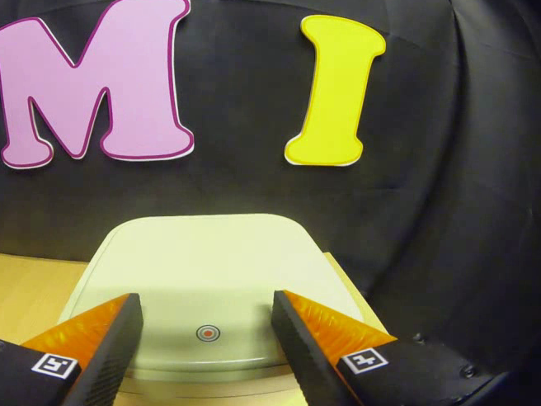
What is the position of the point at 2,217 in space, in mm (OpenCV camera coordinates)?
(-567, 49, 351)

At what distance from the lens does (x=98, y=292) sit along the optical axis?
149 millimetres

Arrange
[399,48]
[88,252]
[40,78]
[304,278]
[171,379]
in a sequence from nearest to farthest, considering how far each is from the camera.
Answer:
1. [171,379]
2. [304,278]
3. [40,78]
4. [399,48]
5. [88,252]

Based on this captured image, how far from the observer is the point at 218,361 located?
12.1cm

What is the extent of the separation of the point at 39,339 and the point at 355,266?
71.3 centimetres

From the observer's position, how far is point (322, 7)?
0.978 ft

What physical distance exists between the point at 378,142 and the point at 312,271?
1.196ft

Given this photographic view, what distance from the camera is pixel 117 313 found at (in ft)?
0.356

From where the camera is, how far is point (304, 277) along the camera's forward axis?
200 millimetres

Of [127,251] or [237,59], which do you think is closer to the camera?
[127,251]

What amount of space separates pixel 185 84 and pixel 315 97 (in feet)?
0.655

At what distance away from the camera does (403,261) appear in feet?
2.131

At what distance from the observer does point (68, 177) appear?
1.132 feet

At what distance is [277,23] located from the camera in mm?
301

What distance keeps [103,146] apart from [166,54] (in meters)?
0.184

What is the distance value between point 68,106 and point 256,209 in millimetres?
378

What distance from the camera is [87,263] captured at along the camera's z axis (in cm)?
52.7

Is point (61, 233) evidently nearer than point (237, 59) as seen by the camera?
No

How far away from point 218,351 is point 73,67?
1.349ft

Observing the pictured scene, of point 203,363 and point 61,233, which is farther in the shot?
point 61,233

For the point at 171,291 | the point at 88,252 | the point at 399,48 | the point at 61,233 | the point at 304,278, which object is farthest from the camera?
the point at 88,252

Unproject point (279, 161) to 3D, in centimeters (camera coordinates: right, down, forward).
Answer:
(1.7, -7.8, 43.9)

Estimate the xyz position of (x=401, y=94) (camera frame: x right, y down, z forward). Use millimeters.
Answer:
(261, -217, 418)
